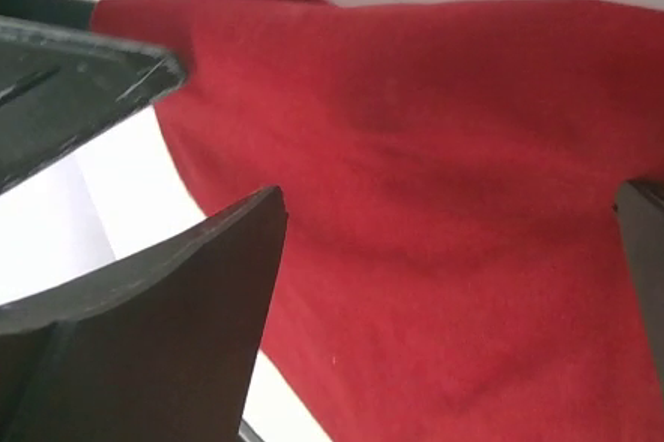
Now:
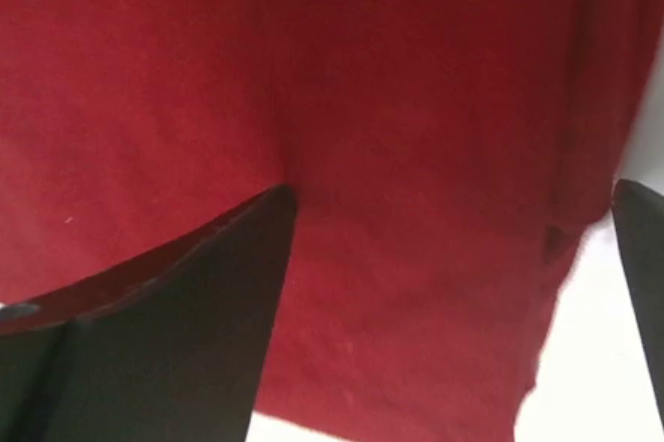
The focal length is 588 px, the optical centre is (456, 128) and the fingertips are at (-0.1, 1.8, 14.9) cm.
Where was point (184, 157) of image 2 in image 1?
[407, 354]
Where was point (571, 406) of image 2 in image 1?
out of view
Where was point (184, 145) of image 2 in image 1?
[408, 347]
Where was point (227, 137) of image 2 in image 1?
[438, 354]
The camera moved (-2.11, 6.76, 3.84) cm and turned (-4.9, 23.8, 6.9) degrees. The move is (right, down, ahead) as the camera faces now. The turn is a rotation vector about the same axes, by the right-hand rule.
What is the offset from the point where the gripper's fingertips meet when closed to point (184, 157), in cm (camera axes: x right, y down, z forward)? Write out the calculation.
Same point in image 1: (407, 354)
Lens distortion: small
With the camera's turn undone = (407, 354) rotated by (4.9, -23.8, -6.9) degrees = (172, 341)
Disparity in y = 341 - 157 = 184 px
Pixels from centre = 341 - 128 = 213 px
Depth = (focal length · move down - pixels from centre · move ahead) / disparity = (588 · 6.76 - 213 · 3.84) / 184 = (3974.88 - 817.92) / 184 = 3156.96 / 184 = 17.2 cm
Right of the camera = (x - centre x) · depth / focal length = (184 - 456) · 17.2 / 588 = -8.0 cm
Down from the camera = (y - centre y) · depth / focal length = (157 - 128) · 17.2 / 588 = 0.8 cm
Offset = (right, down, depth) - fingertips = (-8.0, 0.8, 17.2) - (-0.1, 1.8, 14.9) = (-7.9, -1.0, 2.3) cm
If I closed now, would that point be between the fingertips? no
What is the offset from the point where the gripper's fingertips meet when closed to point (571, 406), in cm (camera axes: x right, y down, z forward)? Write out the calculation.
Same point in image 1: out of view, so can't triangulate
Depth ≈ 19.9 cm
Right of the camera = (x - centre x) · depth / focal length = (571 - 456) · 19.9 / 588 = 3.9 cm
Down from the camera = (y - centre y) · depth / focal length = (406 - 128) · 19.9 / 588 = 9.4 cm
Offset = (right, down, depth) - fingertips = (3.9, 9.4, 19.9) - (-0.1, 1.8, 14.9) = (4.0, 7.6, 5.0) cm
If I closed now, would that point be between the fingertips? no
